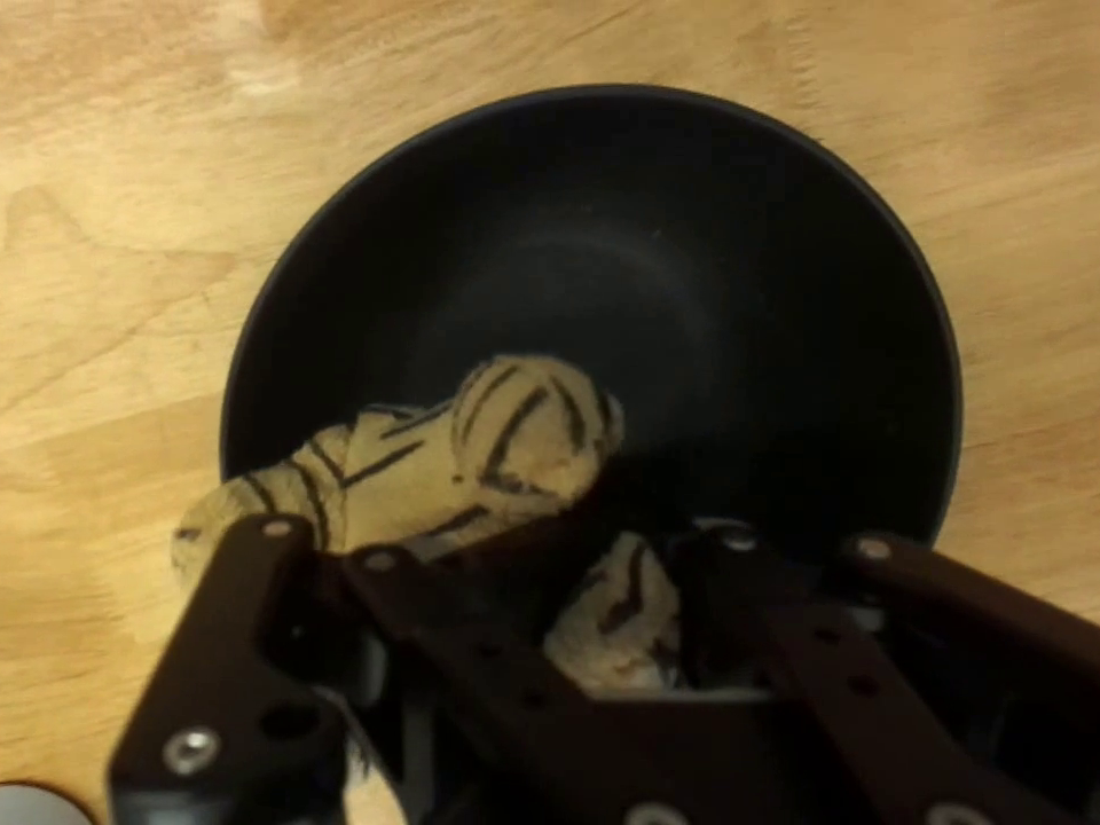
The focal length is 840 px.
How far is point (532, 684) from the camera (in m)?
0.09
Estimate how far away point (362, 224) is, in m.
0.20
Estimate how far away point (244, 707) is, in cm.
9.1
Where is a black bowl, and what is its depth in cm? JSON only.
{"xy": [617, 227], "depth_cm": 23.7}
